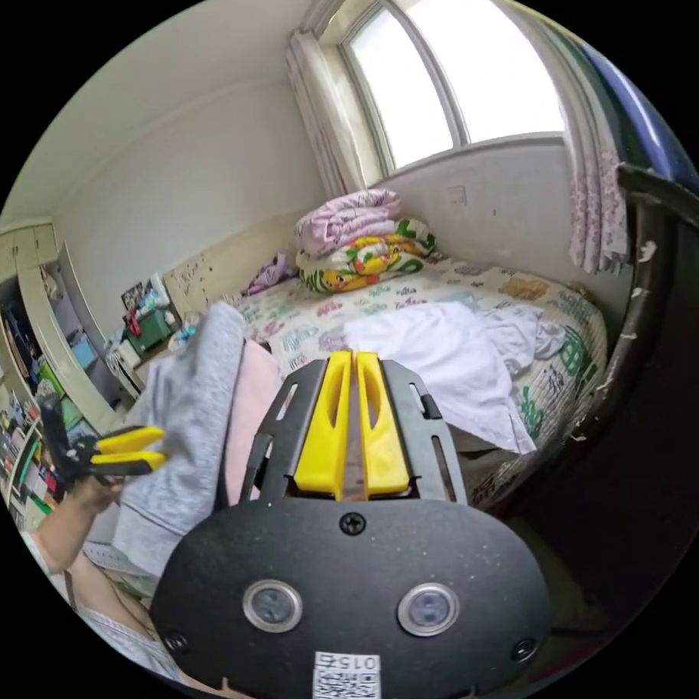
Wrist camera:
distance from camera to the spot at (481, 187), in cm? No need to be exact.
About 90cm
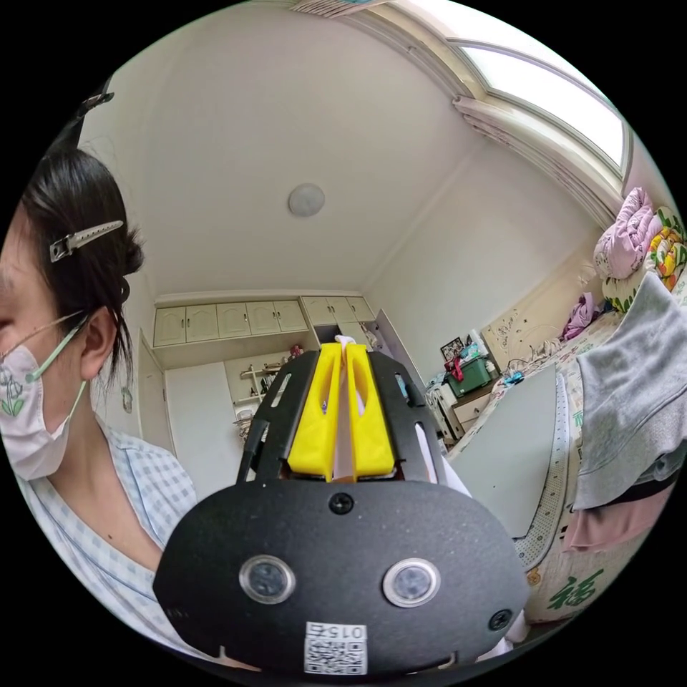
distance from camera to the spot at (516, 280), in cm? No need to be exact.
About 237cm
